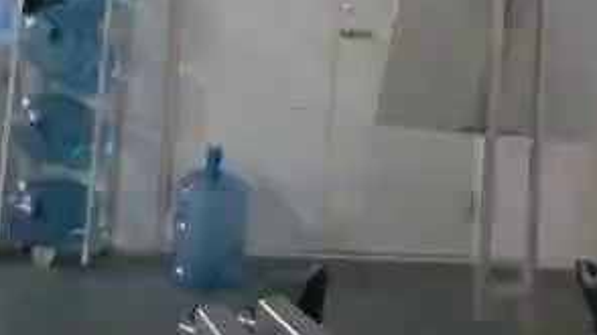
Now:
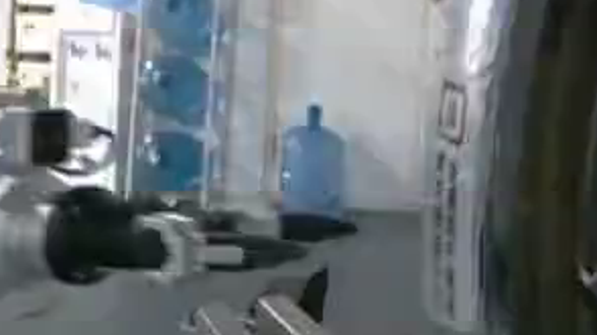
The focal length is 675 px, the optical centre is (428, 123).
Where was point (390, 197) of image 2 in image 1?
[296, 245]
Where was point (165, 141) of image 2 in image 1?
[42, 188]
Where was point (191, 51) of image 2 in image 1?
[76, 87]
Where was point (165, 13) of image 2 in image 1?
[45, 44]
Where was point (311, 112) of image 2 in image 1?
[211, 155]
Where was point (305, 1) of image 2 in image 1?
[206, 34]
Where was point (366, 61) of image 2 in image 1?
[271, 100]
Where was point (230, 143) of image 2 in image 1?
[118, 190]
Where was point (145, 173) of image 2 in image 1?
[17, 223]
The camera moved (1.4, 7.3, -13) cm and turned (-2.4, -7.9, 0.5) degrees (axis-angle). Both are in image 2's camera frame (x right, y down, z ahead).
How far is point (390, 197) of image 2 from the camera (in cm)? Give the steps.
Same point in image 1: (296, 245)
Lens distortion: small
With the camera's turn undone = (296, 245) rotated by (2.4, 7.9, -0.5) degrees = (392, 215)
Disparity in y = 215 - 197 = 18 px
Pixels from centre = 215 - 123 = 92 px
Depth = (focal length * move down - pixels from centre * move ahead) / disparity = (675 * 7.3 - 92 * (-13)) / 18 = (4927.5 - (-1196)) / 18 = 6123.5 / 18 = 340.2 cm
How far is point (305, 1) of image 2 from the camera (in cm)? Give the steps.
Same point in image 1: (206, 34)
Lens distortion: small
With the camera's turn undone = (206, 34) rotated by (2.4, 7.9, -0.5) degrees = (303, 10)
Disparity in y = 10 - 1 = 9 px, too small to triangulate
Depth by eye ~ 339.0 cm
